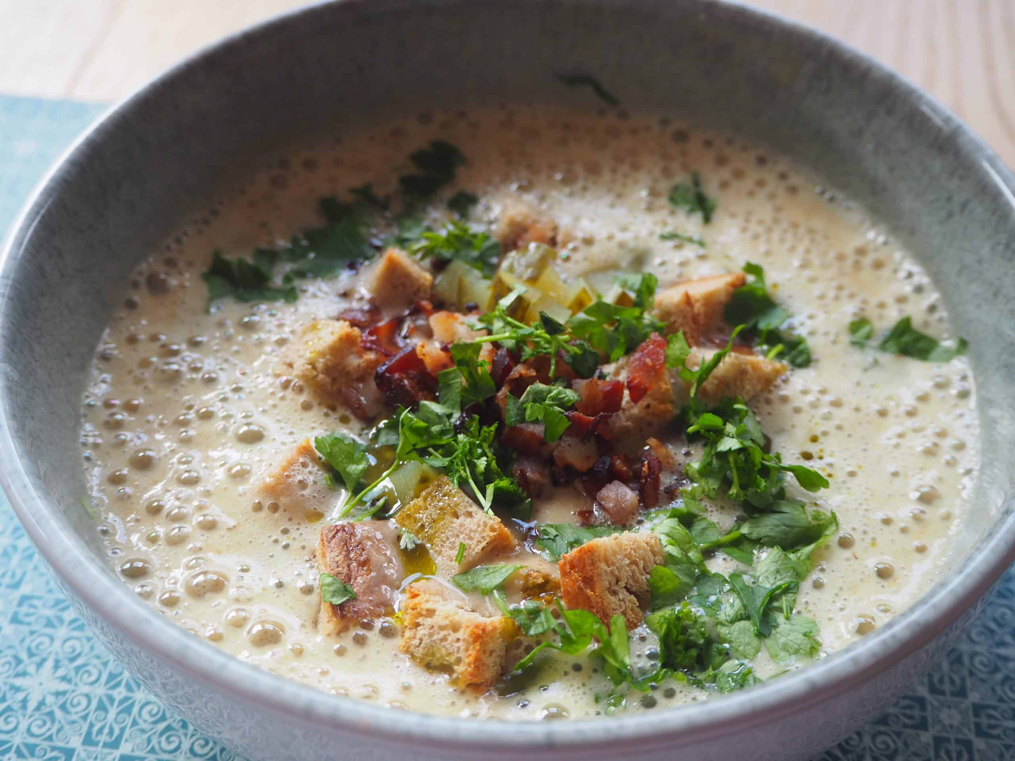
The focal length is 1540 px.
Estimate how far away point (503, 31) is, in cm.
30.2
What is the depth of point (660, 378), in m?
0.250
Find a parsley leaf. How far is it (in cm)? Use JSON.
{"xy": [765, 320], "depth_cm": 27.4}
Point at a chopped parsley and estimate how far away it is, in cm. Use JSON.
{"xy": [907, 341], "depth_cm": 27.3}
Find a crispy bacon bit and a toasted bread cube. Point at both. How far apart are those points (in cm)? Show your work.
Crispy bacon bit: at (646, 366), depth ≈ 25.1 cm
Toasted bread cube: at (454, 526), depth ≈ 23.7 cm
Offset across the image ≈ 4.0 cm
Depth offset = 25.1 - 23.7 = 1.4 cm
Distance = sqrt(offset across the image^2 + depth offset^2) = sqrt(4.0^2 + 1.4^2) = 4.2 cm
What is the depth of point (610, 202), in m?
0.298
